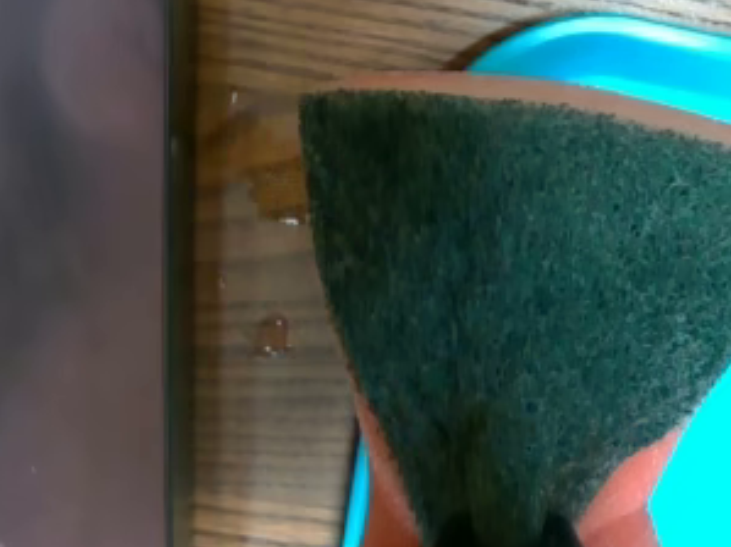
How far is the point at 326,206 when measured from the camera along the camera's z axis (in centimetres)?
9.6

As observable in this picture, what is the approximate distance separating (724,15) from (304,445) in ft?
0.553

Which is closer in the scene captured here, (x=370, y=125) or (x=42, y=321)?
(x=370, y=125)

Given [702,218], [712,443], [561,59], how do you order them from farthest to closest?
[712,443] > [561,59] > [702,218]

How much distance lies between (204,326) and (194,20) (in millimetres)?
82

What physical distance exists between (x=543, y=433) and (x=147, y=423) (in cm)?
17.9

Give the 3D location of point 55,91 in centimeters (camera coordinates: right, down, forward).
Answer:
(-7.7, -4.6, 21.6)

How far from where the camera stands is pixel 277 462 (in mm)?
245

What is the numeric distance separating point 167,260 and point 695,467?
6.48 inches

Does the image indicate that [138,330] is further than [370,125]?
Yes

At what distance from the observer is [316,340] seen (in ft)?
0.761

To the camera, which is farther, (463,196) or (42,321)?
(42,321)

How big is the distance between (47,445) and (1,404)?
0.017m

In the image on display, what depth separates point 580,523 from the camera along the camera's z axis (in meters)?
0.086

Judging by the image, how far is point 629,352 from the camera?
84mm

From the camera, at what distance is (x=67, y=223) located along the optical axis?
0.226m

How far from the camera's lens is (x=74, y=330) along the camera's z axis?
0.772ft

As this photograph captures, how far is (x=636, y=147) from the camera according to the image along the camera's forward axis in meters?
0.083

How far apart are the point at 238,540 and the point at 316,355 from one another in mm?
68

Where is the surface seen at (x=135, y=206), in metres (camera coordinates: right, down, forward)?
(-0.059, -0.018, 0.223)

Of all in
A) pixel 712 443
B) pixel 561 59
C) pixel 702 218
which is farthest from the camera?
pixel 712 443

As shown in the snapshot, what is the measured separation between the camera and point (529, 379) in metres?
0.084

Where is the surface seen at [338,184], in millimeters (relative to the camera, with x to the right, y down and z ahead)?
(-3, -10, 94)
